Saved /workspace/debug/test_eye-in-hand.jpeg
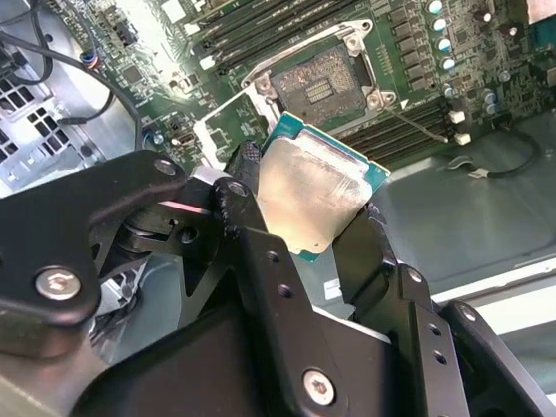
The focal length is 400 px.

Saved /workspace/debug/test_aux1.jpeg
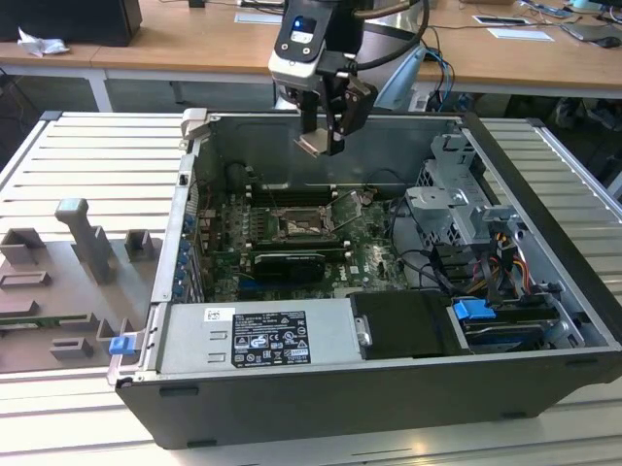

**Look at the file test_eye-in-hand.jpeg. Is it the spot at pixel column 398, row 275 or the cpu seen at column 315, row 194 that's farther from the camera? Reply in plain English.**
The cpu seen at column 315, row 194, it's more distant.

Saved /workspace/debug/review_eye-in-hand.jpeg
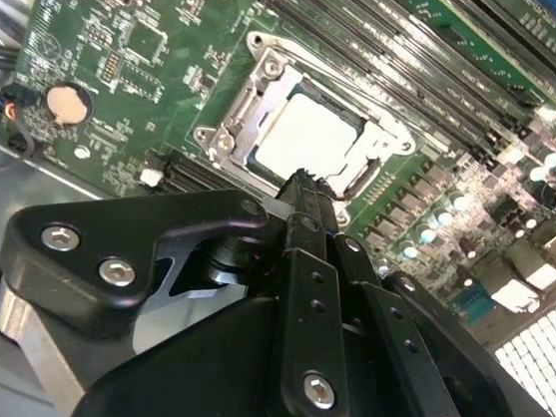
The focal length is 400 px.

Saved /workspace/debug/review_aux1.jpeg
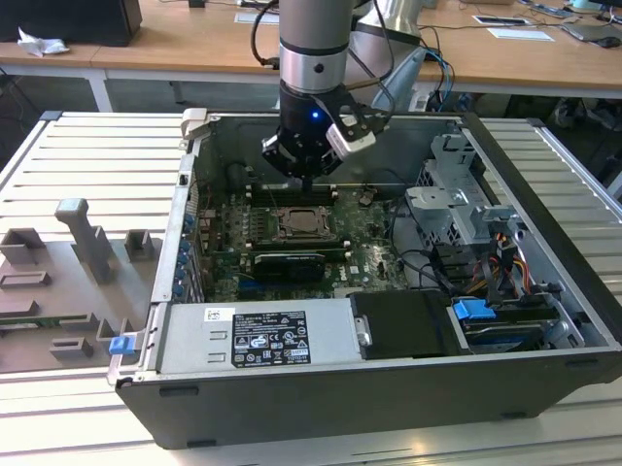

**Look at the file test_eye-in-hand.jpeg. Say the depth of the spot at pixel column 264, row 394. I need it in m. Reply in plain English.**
0.063 meters.

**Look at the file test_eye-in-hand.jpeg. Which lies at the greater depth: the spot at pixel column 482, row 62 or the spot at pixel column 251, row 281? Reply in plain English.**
The spot at pixel column 482, row 62, it's more distant.

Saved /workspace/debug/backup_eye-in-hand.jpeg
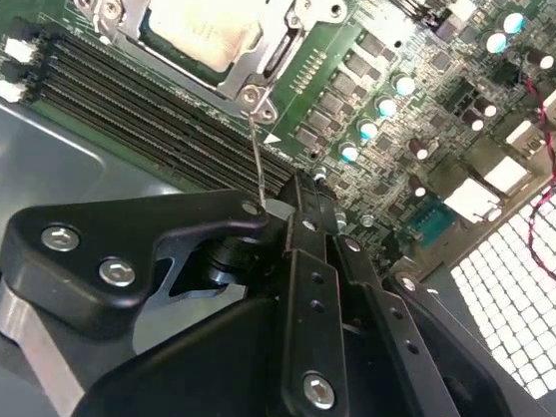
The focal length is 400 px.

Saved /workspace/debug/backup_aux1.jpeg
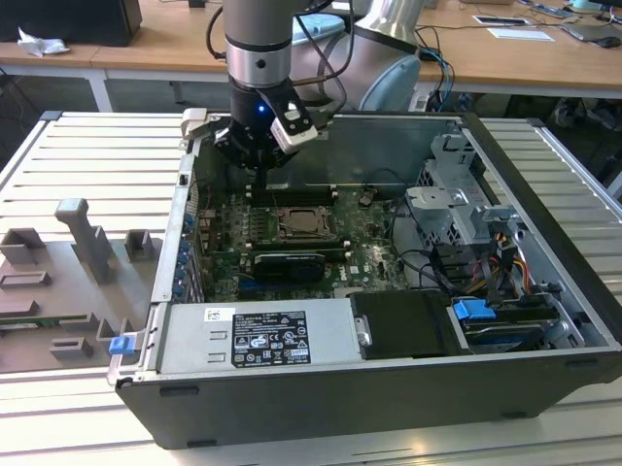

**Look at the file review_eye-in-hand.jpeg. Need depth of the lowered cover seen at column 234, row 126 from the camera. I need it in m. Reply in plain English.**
Roughly 0.207 meters.

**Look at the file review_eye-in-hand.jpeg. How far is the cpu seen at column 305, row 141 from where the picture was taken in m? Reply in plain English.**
Somewhere near 0.204 meters.

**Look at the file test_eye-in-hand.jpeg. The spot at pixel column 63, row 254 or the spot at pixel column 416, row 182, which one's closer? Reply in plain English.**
The spot at pixel column 63, row 254 is in front.

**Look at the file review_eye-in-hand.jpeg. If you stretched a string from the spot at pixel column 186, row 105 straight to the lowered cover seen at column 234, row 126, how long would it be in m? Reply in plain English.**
Just about 0.027 meters.

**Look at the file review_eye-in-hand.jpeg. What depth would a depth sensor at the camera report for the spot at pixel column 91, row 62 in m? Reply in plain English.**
Roughly 0.197 meters.

